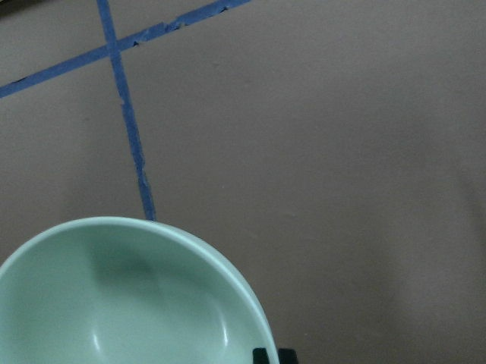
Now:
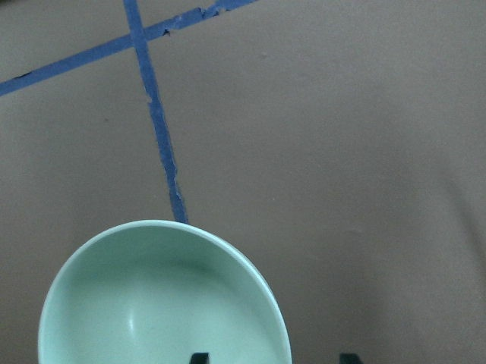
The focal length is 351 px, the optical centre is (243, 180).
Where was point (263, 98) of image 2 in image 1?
[215, 100]
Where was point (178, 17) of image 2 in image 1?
[146, 30]
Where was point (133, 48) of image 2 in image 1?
[108, 57]
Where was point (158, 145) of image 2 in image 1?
[129, 141]
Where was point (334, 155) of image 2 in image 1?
[273, 150]
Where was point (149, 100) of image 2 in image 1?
[122, 102]
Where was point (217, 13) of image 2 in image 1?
[178, 27]
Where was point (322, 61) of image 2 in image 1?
[264, 68]
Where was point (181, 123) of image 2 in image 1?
[147, 122]
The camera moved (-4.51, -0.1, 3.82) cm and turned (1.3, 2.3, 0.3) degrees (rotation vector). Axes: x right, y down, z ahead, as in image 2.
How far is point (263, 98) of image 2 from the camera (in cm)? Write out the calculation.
In image 1: (215, 100)
Lens distortion: small
With the camera's turn undone = (215, 100) rotated by (-1.3, -2.3, -0.3) degrees = (201, 108)
Parallax in x = 201 - 263 = -62 px
Pixels from centre = 201 - 243 = -42 px
Depth = (focal length * move right - pixels from centre * move ahead) / parallax = (351 * (-4.51) - (-42) * 3.82) / (-62) = (-1583.01 - (-160.44)) / (-62) = -1422.57 / (-62) = 22.9 cm
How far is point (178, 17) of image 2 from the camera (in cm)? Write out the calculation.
In image 1: (146, 30)
Lens distortion: small
With the camera's turn undone = (146, 30) rotated by (-1.3, -2.3, -0.3) degrees = (131, 38)
Parallax in x = 131 - 178 = -47 px
Pixels from centre = 131 - 243 = -112 px
Depth = (focal length * move right - pixels from centre * move ahead) / parallax = (351 * (-4.51) - (-112) * 3.82) / (-47) = (-1583.01 - (-427.84)) / (-47) = -1155.17 / (-47) = 24.6 cm
